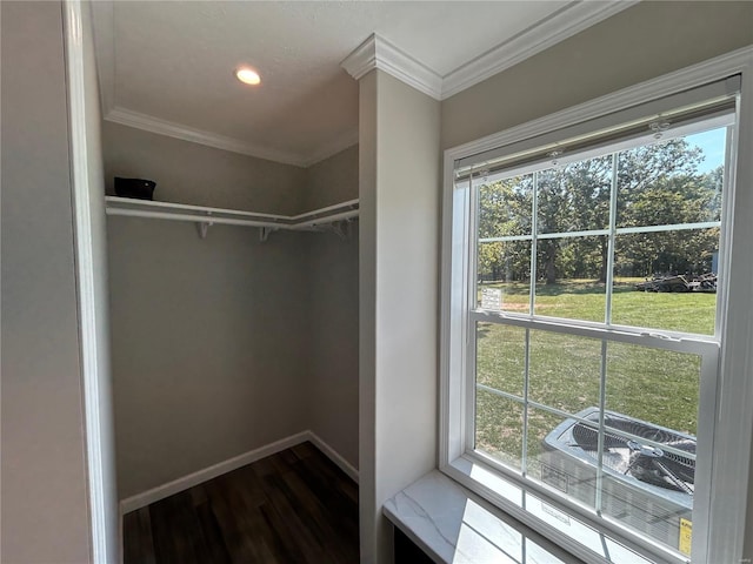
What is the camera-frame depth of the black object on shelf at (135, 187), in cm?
163.9
